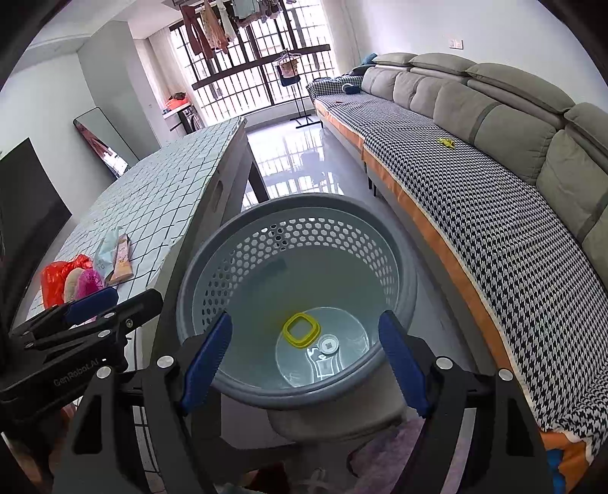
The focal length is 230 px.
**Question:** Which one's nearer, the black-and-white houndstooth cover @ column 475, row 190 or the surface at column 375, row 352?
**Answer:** The surface at column 375, row 352.

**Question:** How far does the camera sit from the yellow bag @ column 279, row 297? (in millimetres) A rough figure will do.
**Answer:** This image doesn't seem to have a yellow bag in it.

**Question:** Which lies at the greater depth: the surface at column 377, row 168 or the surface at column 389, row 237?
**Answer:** The surface at column 377, row 168.

